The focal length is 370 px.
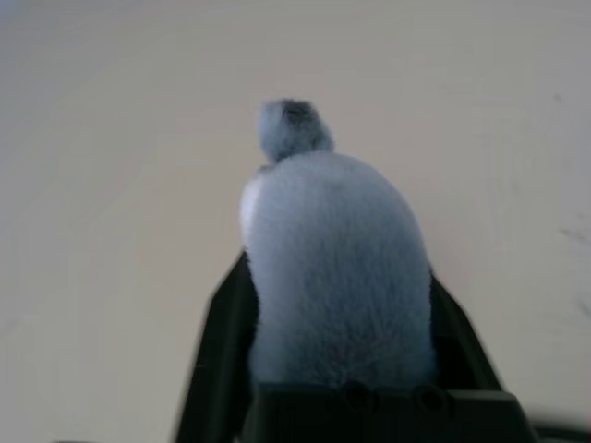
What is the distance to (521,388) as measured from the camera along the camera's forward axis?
18.1cm

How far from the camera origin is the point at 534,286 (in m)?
0.20

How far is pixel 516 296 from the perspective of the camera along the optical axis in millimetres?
201
